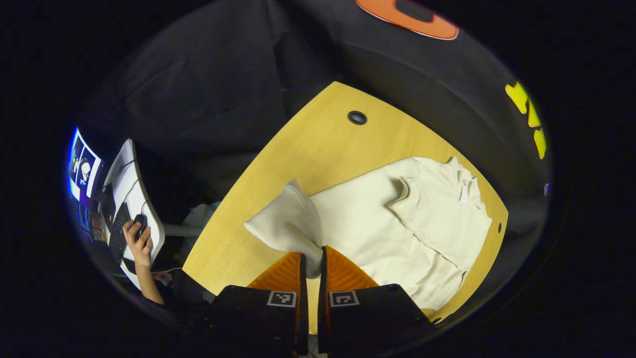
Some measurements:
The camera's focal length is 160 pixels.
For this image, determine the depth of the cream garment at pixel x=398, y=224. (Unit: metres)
Roughly 0.283 metres
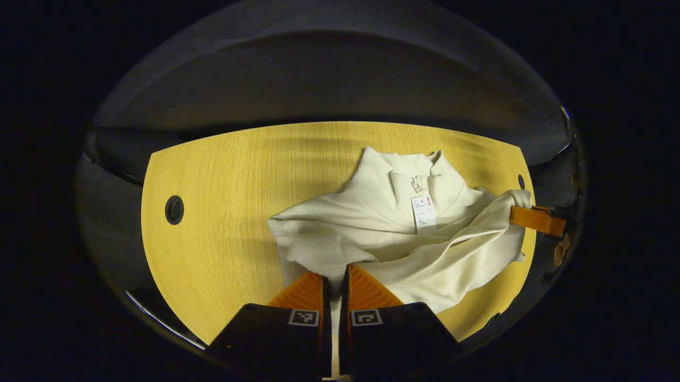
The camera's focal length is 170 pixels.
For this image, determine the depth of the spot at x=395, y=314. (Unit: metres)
Roughly 0.061 metres
